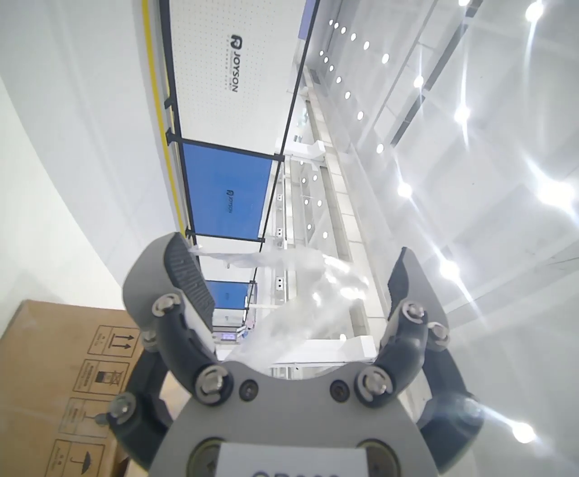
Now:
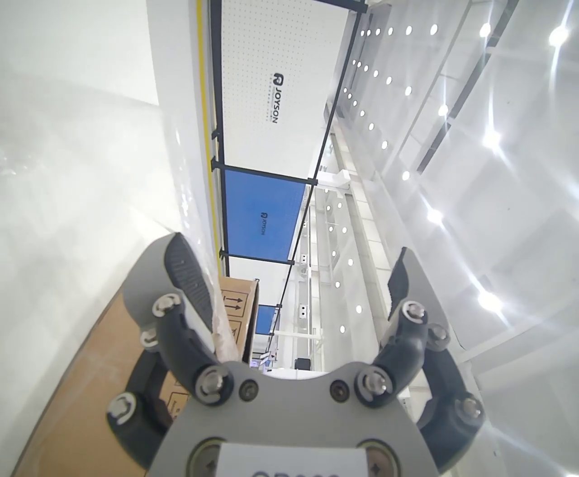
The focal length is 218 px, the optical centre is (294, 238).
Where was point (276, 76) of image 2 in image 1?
[233, 38]
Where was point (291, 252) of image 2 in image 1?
[261, 230]
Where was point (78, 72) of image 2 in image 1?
out of view
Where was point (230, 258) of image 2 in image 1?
[198, 237]
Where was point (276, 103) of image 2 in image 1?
[235, 69]
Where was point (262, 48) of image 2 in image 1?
[216, 5]
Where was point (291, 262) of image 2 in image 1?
[261, 239]
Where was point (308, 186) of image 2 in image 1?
[275, 162]
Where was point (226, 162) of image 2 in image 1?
[183, 135]
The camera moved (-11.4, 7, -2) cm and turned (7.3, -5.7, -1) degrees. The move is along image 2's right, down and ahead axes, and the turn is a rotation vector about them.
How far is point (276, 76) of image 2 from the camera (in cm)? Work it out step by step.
Same point in image 1: (233, 38)
Lens distortion: too large to triangulate
Depth by eye ≈ 178.7 cm
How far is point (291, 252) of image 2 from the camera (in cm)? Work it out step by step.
Same point in image 1: (261, 230)
Lens distortion: small
Corrected for the turn = (261, 230) rotated by (-7.3, 5.7, 1) degrees = (283, 257)
Disparity in x = 283 − 291 = -8 px, too small to triangulate
Depth by eye ≈ 336.2 cm
